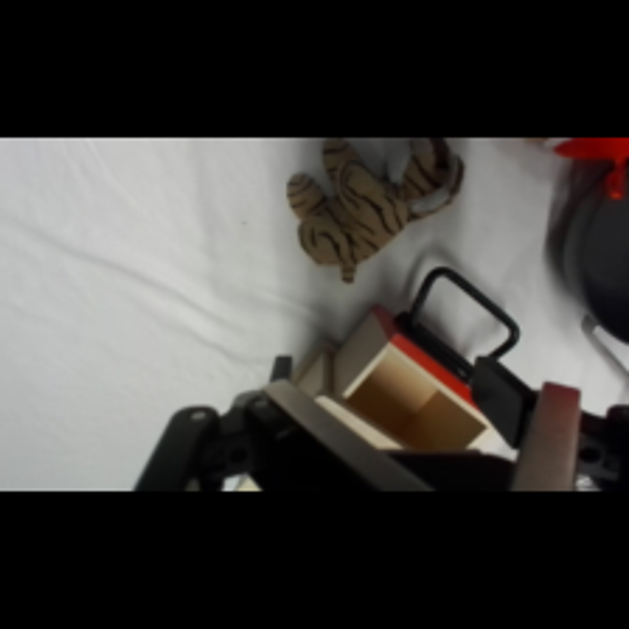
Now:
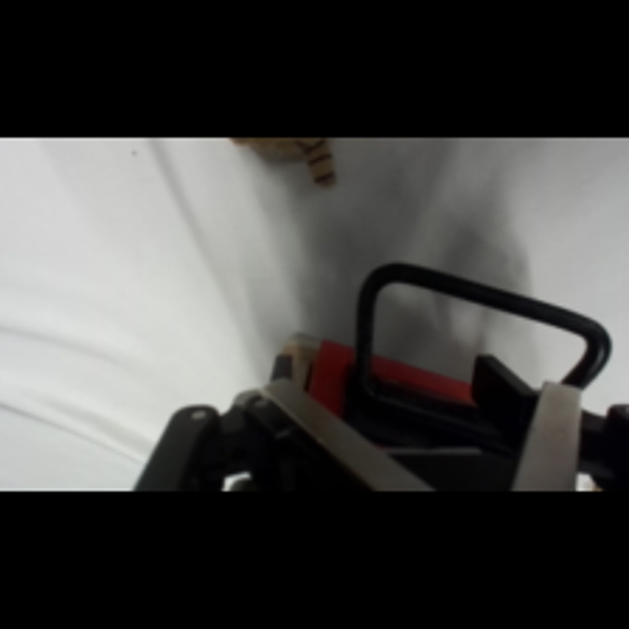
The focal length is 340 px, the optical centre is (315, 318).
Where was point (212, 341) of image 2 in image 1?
[249, 353]
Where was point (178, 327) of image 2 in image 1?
[231, 340]
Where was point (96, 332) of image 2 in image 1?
[178, 329]
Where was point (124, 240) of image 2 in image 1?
[219, 285]
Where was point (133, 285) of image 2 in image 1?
[213, 310]
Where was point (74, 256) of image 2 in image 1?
[183, 285]
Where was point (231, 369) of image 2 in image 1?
[255, 372]
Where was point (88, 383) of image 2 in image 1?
[159, 356]
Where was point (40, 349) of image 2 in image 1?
[136, 329]
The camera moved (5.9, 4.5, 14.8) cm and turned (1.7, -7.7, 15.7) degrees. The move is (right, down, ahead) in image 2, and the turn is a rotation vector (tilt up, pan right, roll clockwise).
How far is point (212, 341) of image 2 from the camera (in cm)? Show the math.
Same point in image 1: (249, 353)
Lens distortion: small
With the camera's turn undone = (249, 353) rotated by (-1.7, 7.7, -15.7) degrees = (308, 373)
Disparity in x = 308 - 212 = 96 px
Pixels from centre = 308 - 315 = -7 px
Depth = (focal length · move right - pixels from centre · move ahead) / disparity = (340 · 5.9 - (-7) · 14.8) / 96 = (2006 - (-103.6)) / 96 = 2109.6 / 96 = 22.0 cm
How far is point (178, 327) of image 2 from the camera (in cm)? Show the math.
Same point in image 1: (231, 340)
Lens distortion: small
With the camera's turn undone = (231, 340) rotated by (-1.7, 7.7, -15.7) degrees = (288, 365)
Disparity in x = 288 - 178 = 110 px
Pixels from centre = 288 - 315 = -27 px
Depth = (focal length · move right - pixels from centre · move ahead) / disparity = (340 · 5.9 - (-27) · 14.8) / 110 = (2006 - (-399.6)) / 110 = 2405.6 / 110 = 21.9 cm
